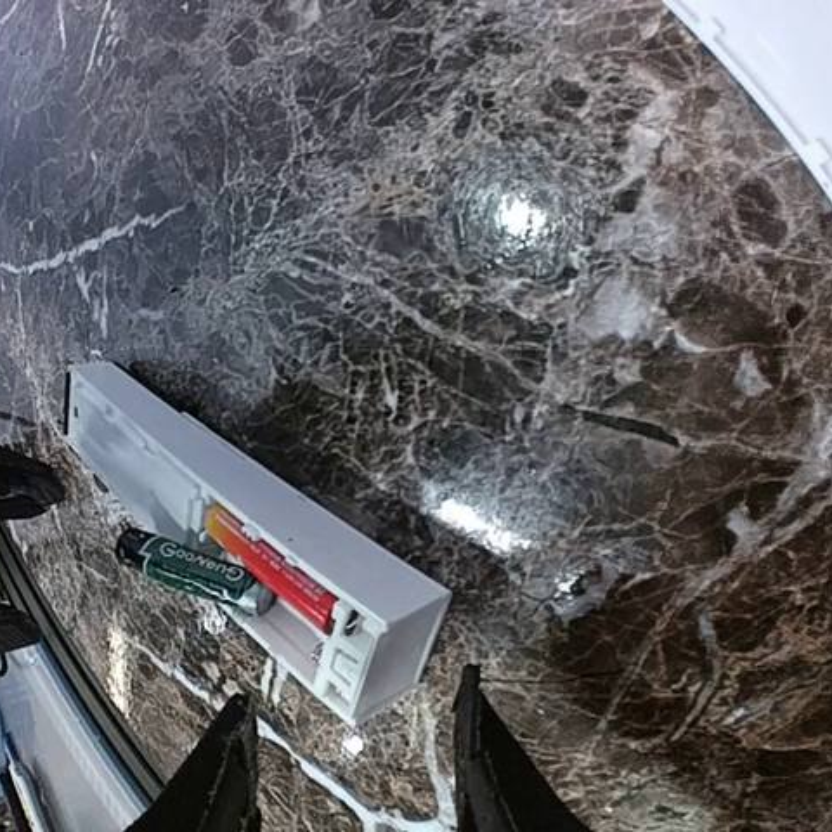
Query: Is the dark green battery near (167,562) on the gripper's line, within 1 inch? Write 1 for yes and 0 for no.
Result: 0
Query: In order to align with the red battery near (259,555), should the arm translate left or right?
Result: left
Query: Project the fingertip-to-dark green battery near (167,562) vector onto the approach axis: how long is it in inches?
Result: 1.8
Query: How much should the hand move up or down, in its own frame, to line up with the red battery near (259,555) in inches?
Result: 0.3 up
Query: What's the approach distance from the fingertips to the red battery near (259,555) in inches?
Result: 1.4
